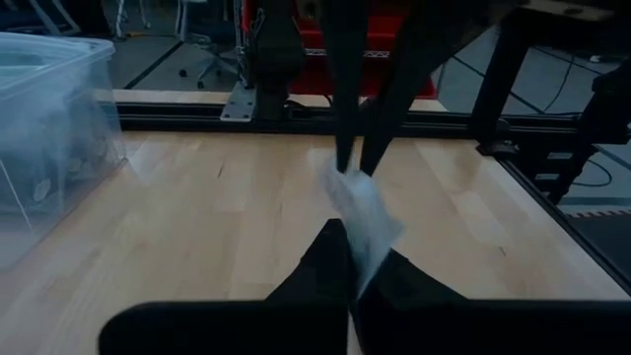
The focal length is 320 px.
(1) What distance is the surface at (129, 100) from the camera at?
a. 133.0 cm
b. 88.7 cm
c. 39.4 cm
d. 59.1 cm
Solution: d.
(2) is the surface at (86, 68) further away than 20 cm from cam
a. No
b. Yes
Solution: b.
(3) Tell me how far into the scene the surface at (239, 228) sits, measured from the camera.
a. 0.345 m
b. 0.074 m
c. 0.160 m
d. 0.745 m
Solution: a.
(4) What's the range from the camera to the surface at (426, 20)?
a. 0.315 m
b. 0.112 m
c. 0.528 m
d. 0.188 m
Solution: b.
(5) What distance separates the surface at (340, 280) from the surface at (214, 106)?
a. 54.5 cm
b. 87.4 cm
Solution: a.
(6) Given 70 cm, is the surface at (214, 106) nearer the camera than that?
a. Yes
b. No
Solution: a.
